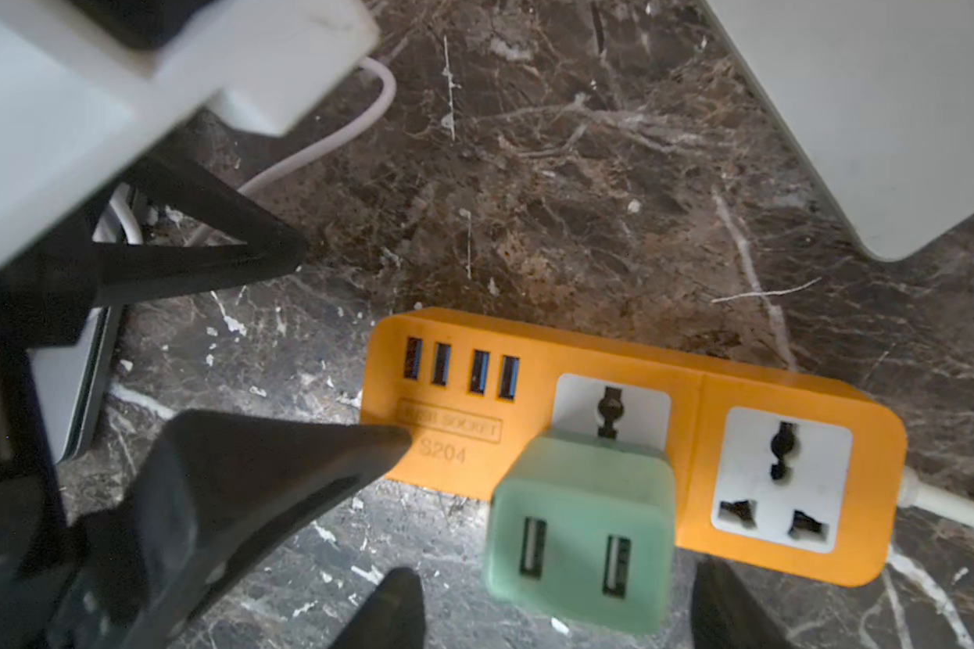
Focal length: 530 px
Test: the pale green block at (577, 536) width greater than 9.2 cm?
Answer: No
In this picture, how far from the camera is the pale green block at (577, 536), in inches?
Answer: 4.4 in
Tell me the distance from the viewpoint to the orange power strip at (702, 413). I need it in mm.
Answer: 151 mm
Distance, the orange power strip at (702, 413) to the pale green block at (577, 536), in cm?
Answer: 5.7 cm
